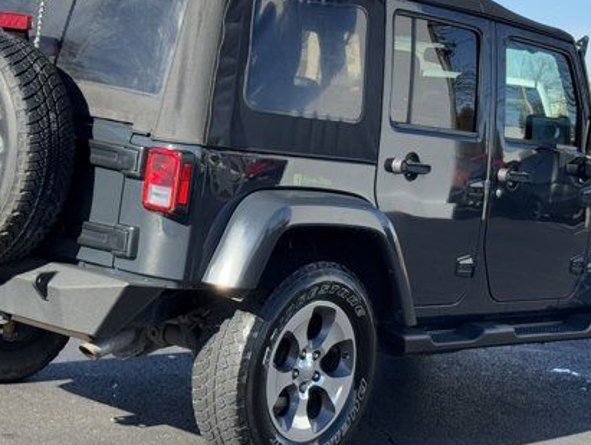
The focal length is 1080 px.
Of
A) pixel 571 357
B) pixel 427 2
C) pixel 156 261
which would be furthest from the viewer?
pixel 571 357

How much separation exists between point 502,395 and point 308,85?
2.66 meters

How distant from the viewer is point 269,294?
4109 mm

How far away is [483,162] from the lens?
5028 millimetres

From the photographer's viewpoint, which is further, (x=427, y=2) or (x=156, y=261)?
(x=427, y=2)

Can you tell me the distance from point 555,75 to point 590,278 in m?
1.11

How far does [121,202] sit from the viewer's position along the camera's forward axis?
390 centimetres

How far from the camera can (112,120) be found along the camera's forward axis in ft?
13.1

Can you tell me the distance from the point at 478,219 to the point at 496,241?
0.69 ft

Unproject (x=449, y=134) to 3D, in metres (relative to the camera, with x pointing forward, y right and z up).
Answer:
(4.86, 0.70, 0.40)

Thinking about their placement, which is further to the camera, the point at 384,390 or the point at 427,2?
the point at 384,390

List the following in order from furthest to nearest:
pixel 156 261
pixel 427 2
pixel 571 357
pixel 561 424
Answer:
pixel 571 357 → pixel 561 424 → pixel 427 2 → pixel 156 261

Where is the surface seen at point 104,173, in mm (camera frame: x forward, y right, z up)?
(3951, -702, 180)

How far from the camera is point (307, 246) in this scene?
4.30 metres

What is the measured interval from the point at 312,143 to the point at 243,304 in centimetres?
71

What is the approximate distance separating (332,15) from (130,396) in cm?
215

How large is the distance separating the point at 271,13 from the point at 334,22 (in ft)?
1.13

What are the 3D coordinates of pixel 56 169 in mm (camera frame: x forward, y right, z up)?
(3800, -843, 188)

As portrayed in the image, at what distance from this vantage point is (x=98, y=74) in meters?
4.08

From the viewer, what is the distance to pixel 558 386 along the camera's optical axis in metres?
6.53

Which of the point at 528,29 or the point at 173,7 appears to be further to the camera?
the point at 528,29

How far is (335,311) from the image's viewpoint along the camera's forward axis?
4.25 metres

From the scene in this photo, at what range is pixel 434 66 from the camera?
4.85 m
